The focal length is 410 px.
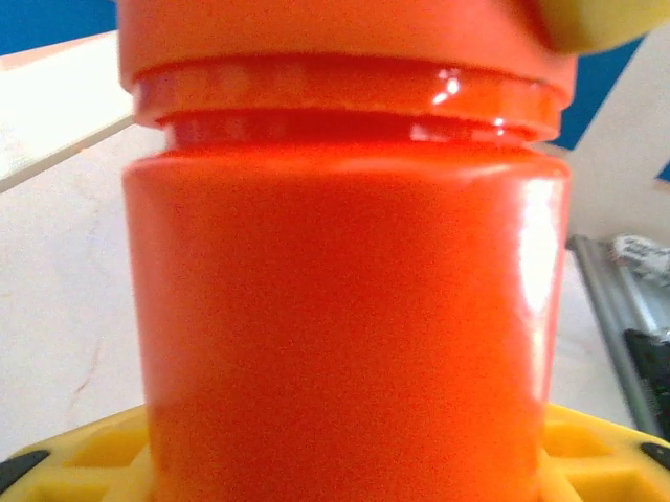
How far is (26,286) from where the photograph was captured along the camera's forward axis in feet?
1.203

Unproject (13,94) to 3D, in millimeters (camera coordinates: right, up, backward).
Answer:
(-355, 171, -448)

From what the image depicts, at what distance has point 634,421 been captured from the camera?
1.310 ft

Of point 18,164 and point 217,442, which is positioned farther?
point 18,164

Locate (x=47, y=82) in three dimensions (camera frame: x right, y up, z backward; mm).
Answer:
(-344, 201, -486)

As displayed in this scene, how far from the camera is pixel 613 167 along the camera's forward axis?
59.9 cm

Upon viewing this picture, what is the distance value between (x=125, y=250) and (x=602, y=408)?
0.507m

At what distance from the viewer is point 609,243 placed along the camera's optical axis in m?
0.662

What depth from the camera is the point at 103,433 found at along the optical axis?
0.067 meters

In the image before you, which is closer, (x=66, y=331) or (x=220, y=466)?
(x=220, y=466)

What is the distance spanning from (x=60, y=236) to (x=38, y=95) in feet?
0.622

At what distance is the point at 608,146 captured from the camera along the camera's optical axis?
23.05 inches

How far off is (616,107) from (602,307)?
0.274 m

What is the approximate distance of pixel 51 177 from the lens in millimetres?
490

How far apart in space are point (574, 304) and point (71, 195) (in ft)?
2.062

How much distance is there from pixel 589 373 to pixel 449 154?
48.7cm

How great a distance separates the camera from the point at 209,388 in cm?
5.0

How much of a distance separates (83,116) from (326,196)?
0.644m

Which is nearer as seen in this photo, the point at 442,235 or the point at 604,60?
the point at 442,235

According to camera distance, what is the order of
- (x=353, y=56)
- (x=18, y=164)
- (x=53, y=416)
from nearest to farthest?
(x=353, y=56) → (x=53, y=416) → (x=18, y=164)

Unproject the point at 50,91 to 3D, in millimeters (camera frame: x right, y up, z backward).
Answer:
(-345, 193, -493)

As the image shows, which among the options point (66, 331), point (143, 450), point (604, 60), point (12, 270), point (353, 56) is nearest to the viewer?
point (353, 56)

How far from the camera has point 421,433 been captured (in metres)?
0.049
